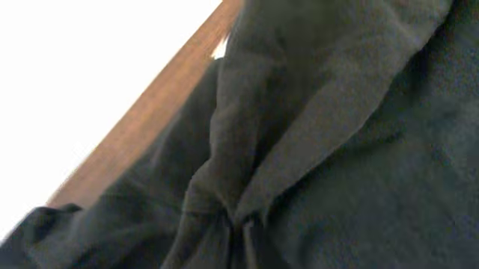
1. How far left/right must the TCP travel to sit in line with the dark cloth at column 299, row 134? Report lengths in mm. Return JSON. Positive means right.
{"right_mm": 28}
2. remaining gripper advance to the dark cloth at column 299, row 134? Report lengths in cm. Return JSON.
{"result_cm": 3.1}
